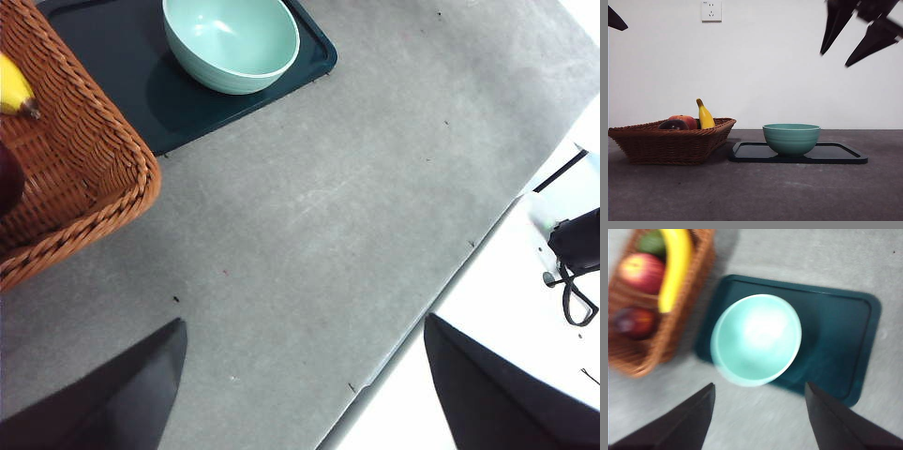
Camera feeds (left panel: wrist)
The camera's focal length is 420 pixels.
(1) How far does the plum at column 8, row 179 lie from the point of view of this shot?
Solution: Approx. 25.2 centimetres
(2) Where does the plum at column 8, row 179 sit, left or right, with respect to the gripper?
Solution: Left
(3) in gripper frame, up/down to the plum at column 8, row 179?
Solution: 0.8 centimetres up
